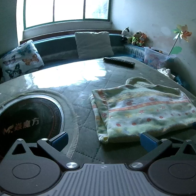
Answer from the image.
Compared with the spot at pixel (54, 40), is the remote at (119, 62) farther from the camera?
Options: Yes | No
No
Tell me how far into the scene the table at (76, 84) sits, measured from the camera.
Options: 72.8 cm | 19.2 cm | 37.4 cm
37.4 cm
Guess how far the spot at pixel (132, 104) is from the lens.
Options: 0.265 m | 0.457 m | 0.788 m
0.265 m
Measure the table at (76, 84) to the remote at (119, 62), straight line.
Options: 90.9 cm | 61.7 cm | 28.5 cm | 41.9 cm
28.5 cm
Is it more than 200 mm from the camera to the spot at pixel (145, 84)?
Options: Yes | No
Yes
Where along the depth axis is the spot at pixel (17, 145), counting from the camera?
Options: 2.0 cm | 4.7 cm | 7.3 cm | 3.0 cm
7.3 cm
